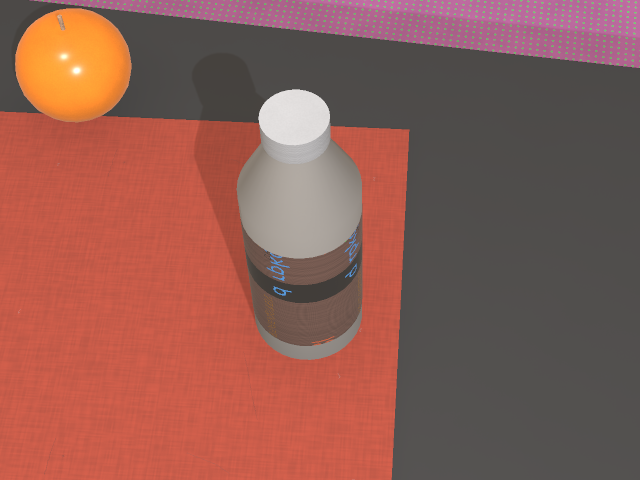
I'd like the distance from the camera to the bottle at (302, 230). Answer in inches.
approx. 21.4 in

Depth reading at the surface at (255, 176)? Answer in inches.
approx. 21.4 in

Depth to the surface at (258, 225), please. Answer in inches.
approx. 21.6 in

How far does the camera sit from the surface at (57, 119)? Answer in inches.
approx. 28.2 in

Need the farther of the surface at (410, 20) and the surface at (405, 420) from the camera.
the surface at (410, 20)

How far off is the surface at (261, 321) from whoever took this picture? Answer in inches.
approx. 24.8 in

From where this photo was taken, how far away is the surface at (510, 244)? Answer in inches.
approx. 26.7 in

